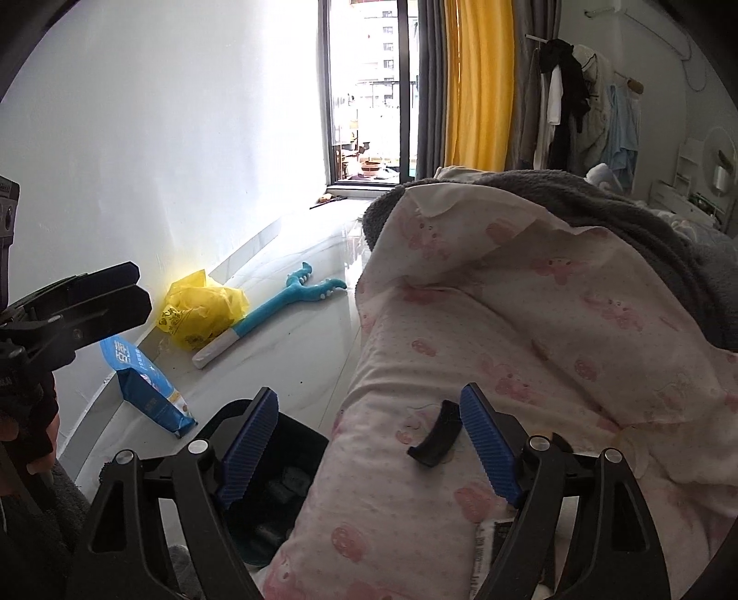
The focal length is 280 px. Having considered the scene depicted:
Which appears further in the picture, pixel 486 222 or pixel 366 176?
pixel 366 176

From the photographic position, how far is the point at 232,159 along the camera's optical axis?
3.496 ft

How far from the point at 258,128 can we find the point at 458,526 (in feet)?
5.32

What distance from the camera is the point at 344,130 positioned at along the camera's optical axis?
2.02 metres

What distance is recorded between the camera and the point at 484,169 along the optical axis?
5.188ft

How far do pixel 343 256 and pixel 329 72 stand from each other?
1583 millimetres

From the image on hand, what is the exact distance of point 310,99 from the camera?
5.131ft

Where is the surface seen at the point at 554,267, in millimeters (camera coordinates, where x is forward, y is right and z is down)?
(250, 196, -46)

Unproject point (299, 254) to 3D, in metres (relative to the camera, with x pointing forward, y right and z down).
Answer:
(1.381, -0.348, -0.288)

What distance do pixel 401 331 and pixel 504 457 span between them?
237 mm

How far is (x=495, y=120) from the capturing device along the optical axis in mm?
1346

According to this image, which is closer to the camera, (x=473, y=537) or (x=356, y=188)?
(x=473, y=537)

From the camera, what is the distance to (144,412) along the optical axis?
0.50m

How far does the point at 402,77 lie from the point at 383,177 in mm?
997

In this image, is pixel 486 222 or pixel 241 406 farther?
pixel 241 406

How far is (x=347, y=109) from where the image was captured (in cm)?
190.7

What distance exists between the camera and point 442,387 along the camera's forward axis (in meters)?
0.23

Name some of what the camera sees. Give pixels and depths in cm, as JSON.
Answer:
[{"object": "blue packet", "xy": [148, 388], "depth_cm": 49.9}, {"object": "pink-patterned quilt", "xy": [508, 323], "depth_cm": 29.3}, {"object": "bin", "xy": [295, 443], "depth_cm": 41.0}, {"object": "yellow plastic bag", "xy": [203, 314], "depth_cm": 82.0}, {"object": "teal plush toy", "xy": [291, 291], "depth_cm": 103.8}]
